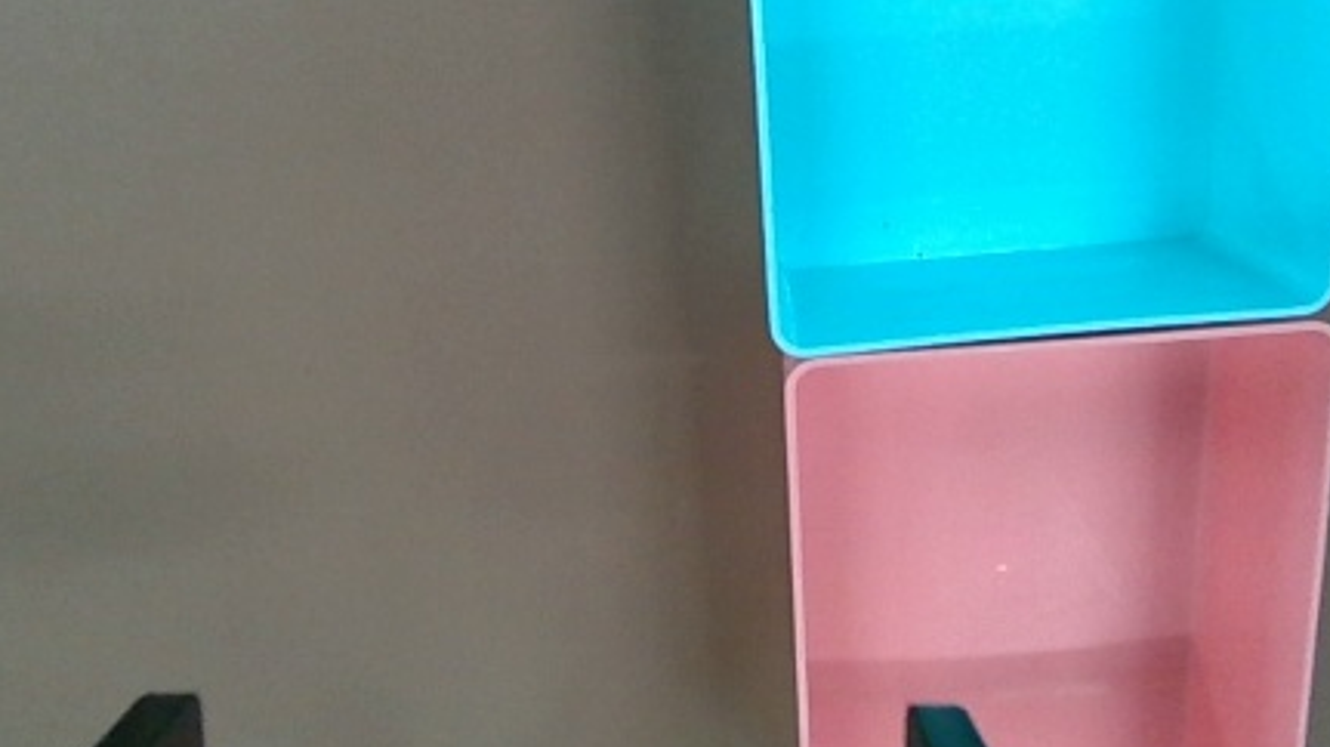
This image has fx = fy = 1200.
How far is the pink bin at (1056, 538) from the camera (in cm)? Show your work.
Actual size ≈ 25.8 cm
Opposite edges: (797, 650), (1311, 626)
Size in the image = sqrt((1311 - 797)^2 + (650 - 626)^2) = 515 px
Distance from the camera = focal length * actual size / size in the image = 1200 * 25.8 / 515 = 60.1 cm
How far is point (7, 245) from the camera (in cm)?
60.1
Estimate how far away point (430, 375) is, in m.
0.622
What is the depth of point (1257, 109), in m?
0.542
